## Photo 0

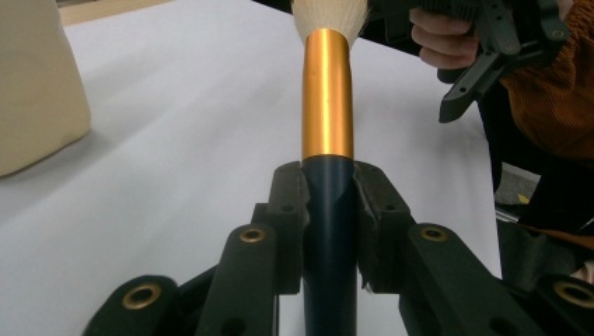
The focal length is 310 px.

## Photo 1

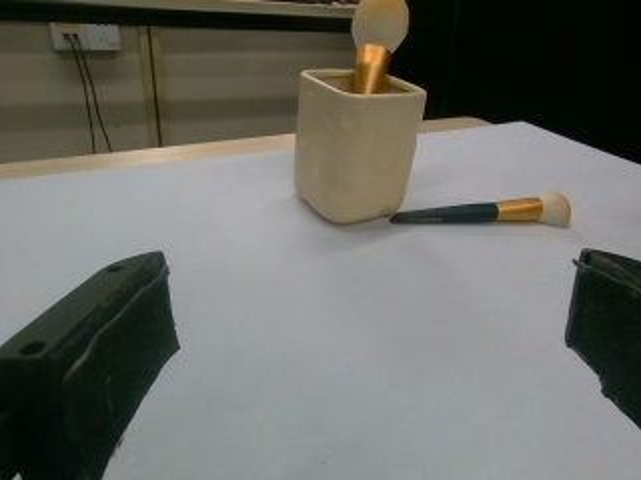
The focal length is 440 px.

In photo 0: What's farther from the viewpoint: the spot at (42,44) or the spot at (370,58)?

spot at (370,58)

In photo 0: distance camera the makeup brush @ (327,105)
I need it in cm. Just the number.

8.6

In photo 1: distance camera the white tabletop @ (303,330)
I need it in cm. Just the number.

25.5

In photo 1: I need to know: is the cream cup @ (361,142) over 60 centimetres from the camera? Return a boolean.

false

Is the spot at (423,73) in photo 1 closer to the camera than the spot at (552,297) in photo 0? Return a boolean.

false

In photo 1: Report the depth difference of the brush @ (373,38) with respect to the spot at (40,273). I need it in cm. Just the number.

7.9

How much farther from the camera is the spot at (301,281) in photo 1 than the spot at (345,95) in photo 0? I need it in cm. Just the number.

20.6

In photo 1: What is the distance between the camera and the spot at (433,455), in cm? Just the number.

19.4

